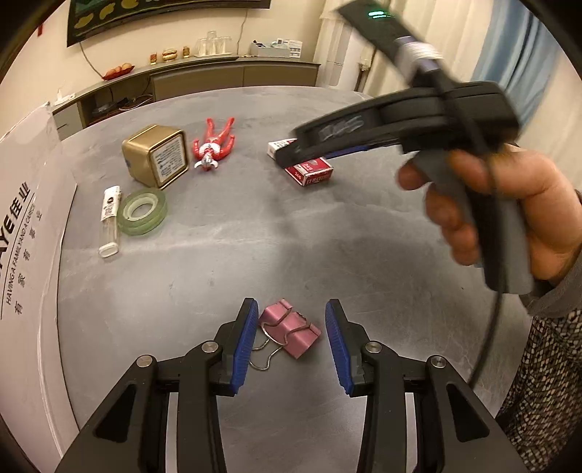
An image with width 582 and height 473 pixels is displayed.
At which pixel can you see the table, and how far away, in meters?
[327, 237], 0.176 meters

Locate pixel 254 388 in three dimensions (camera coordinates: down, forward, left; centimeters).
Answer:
(7.8, 10.5, 2.0)

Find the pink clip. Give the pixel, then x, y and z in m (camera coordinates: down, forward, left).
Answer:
[291,333], at (0.049, 0.120, 0.000)

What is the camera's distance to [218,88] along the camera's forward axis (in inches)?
42.99

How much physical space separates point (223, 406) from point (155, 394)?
5.7cm

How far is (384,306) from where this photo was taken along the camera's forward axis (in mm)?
146

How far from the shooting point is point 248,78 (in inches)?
44.30

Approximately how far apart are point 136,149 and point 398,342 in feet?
0.85

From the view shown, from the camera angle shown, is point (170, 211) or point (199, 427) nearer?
point (199, 427)

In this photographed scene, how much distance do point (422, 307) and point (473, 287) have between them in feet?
0.28

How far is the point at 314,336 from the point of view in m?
0.12

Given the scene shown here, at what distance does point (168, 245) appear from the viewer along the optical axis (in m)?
0.15

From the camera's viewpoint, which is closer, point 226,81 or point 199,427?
point 199,427

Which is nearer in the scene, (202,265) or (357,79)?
(202,265)

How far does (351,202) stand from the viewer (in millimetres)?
207

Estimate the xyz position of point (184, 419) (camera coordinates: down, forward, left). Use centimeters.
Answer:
(4.6, 4.1, 2.8)

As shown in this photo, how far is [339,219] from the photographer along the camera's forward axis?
190 mm

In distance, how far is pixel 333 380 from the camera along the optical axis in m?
0.11

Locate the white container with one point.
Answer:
(26,204)

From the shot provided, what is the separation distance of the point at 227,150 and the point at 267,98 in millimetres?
247
